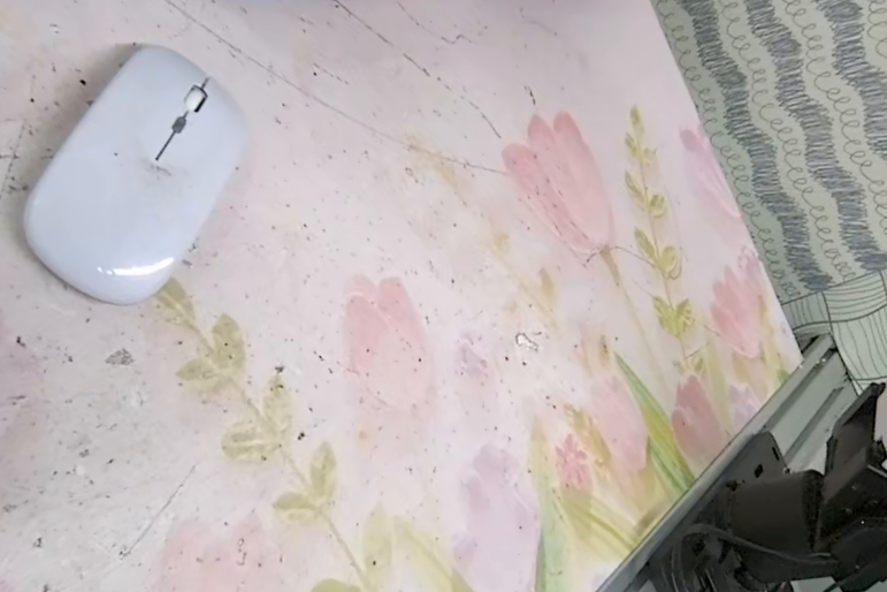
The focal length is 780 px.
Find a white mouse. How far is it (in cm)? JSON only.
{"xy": [124, 196], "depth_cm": 28.9}
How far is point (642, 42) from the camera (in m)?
0.68
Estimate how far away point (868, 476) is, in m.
0.41
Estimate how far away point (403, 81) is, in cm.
45.0
